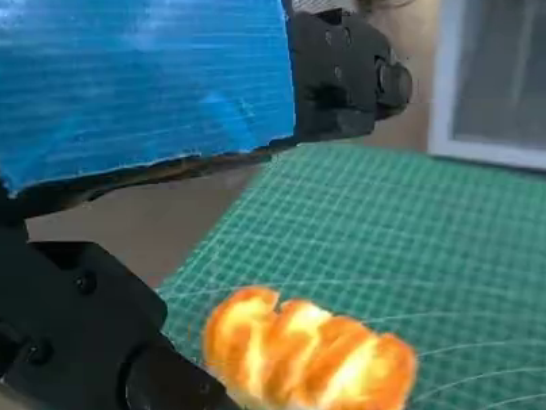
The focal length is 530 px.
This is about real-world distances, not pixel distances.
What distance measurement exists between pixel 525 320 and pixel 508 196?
115mm

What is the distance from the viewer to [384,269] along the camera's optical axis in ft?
1.125

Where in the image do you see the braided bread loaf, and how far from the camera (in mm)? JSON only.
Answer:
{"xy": [311, 367], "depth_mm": 248}

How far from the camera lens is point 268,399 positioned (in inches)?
10.05

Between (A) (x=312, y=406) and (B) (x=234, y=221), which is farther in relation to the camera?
(B) (x=234, y=221)

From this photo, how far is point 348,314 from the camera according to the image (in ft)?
1.046

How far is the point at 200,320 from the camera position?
1.079ft

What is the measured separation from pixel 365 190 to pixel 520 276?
132 mm

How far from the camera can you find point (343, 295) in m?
0.331

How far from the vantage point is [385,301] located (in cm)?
32.3

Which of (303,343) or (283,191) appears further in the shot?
(283,191)

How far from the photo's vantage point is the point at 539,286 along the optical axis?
1.039ft

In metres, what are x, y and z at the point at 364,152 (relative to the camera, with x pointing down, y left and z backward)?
(-0.044, -0.077, -0.447)

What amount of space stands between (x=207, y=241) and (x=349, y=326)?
15.0 cm

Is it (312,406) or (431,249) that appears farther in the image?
(431,249)

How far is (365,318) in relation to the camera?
0.315 m

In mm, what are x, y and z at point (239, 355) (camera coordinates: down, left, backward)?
(75, 16, -262)

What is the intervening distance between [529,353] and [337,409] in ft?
0.397
